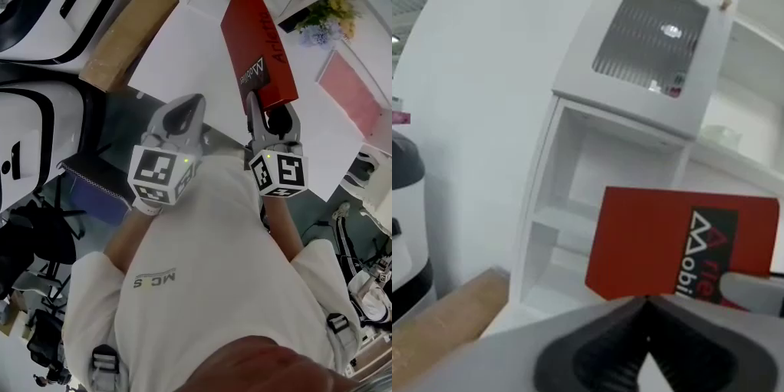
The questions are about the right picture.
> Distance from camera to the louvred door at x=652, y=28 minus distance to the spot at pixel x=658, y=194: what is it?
by 90 mm
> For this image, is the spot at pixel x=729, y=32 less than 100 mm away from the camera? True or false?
False
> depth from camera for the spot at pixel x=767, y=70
Somewhere near 361 mm.
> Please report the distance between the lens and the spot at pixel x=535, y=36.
The spot at pixel x=535, y=36 sits about 599 mm away.
